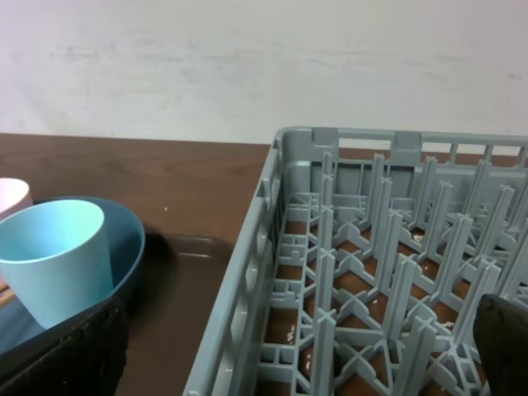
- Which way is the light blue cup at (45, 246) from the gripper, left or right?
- Left
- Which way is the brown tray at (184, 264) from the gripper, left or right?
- Left
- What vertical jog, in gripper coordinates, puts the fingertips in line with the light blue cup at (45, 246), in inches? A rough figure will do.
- Down by 3 inches
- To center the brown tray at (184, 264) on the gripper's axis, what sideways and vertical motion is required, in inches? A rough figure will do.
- Left by 4 inches, then down by 5 inches
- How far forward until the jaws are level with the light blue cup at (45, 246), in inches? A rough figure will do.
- About 7 inches
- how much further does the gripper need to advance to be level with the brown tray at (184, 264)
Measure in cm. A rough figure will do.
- About 22 centimetres
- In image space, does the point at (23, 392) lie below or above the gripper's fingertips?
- Below
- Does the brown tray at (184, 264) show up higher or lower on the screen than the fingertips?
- Higher
